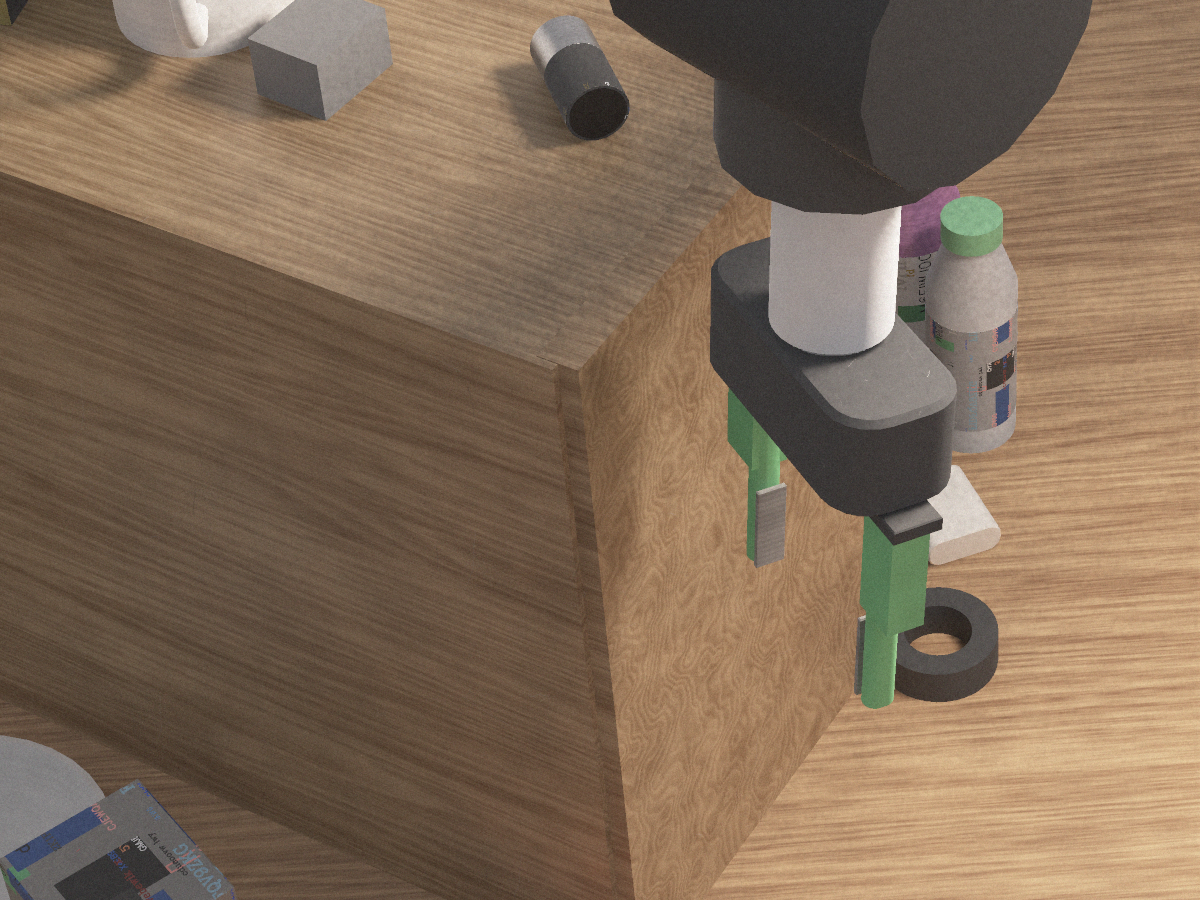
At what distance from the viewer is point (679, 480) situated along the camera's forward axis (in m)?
1.287

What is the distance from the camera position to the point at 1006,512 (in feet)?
5.303

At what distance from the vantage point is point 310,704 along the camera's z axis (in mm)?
1422

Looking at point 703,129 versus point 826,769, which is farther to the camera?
point 826,769

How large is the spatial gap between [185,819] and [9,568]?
0.465ft

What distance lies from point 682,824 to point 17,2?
44.7cm

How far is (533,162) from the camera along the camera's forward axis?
1.270m

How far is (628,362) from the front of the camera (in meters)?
1.213

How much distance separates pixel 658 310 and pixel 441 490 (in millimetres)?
117

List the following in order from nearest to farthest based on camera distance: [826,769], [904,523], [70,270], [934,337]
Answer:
[904,523], [70,270], [826,769], [934,337]

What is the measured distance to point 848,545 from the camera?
4.823 feet

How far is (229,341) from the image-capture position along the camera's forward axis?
1.280m

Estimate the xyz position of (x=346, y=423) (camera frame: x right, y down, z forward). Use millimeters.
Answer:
(-99, -10, 1273)

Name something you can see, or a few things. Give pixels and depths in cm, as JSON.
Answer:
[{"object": "block", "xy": [320, 54], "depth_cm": 128.6}]

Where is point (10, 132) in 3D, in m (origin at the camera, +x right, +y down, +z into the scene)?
(-0.236, -0.127, 1.310)

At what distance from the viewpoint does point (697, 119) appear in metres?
1.282

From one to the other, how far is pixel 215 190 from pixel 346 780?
0.304m

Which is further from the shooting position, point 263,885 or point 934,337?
point 934,337
